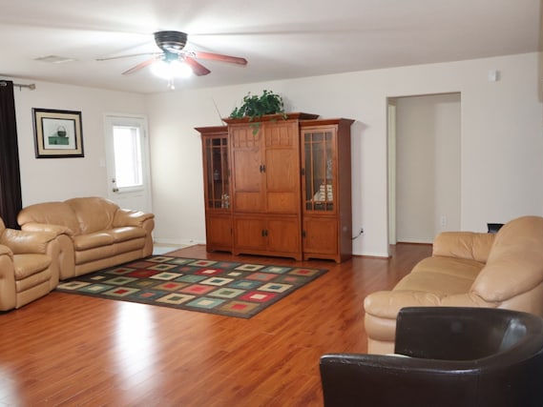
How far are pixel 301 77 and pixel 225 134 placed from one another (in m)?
1.24

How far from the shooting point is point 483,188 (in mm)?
5755

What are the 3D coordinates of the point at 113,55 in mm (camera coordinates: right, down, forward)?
(-1532, -1430, 4833)

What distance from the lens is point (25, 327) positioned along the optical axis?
4028 mm

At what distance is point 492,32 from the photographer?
14.5 ft

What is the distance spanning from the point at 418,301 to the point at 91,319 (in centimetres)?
279

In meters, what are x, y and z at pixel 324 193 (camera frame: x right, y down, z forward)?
(0.65, -0.13, 6.14)

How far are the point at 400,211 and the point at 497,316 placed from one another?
5513 millimetres

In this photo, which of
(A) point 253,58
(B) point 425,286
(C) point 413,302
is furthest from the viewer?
(A) point 253,58

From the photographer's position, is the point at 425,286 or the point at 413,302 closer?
the point at 413,302

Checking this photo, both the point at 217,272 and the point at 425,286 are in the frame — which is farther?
the point at 217,272

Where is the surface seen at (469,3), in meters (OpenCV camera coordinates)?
(1.37, -1.38, 3.51)

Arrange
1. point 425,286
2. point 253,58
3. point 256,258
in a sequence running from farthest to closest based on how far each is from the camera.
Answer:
point 256,258
point 253,58
point 425,286

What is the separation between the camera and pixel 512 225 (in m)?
3.46

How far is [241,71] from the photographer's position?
5884 millimetres

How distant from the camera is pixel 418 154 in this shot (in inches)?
284

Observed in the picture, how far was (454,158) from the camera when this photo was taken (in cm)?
698

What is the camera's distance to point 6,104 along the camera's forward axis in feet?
18.7

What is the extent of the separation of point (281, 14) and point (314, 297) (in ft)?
8.16

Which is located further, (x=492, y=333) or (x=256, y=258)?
(x=256, y=258)

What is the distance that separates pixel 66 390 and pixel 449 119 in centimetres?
589

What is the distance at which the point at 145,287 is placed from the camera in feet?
16.8

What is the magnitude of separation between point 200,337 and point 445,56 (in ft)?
12.8
